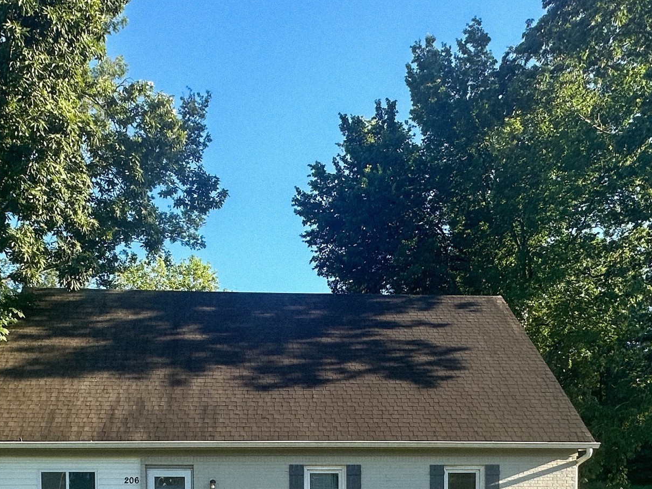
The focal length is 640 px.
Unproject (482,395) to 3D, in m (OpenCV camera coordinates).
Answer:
(3.19, 3.14, 13.31)

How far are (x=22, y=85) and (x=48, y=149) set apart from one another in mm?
1362

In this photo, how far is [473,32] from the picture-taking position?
25682 mm

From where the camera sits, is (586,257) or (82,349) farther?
(586,257)

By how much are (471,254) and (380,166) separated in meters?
4.82

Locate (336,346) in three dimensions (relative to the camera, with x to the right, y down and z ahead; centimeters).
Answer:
(23, 238, 1482)

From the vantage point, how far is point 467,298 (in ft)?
57.1

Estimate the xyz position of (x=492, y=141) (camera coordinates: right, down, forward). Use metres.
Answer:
(5.83, -3.55, 23.99)

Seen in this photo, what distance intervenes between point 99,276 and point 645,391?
676 inches

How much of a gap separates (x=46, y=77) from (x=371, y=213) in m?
14.0

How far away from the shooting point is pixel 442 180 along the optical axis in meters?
25.0

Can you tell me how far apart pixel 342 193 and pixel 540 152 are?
7.65 meters

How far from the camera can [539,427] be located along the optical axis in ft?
41.1

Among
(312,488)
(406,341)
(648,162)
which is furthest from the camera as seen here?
(648,162)

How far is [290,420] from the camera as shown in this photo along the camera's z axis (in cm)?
1205

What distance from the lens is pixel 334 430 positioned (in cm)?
1193

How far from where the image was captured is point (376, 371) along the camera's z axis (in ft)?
45.6

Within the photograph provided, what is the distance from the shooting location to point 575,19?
2271 centimetres

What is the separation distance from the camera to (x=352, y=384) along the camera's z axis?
527 inches

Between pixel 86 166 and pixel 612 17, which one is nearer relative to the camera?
pixel 86 166

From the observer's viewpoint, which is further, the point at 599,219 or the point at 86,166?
the point at 599,219

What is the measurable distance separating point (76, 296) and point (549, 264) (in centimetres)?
1487

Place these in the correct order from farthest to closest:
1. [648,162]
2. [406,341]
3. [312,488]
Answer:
[648,162] > [406,341] > [312,488]
